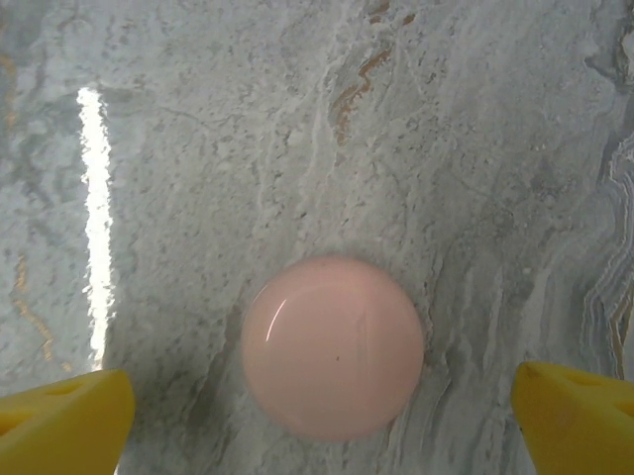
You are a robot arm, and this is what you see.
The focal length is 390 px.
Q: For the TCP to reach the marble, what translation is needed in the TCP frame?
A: Left: 3.7 centimeters, up: 4.8 centimeters, forward: 4.4 centimeters
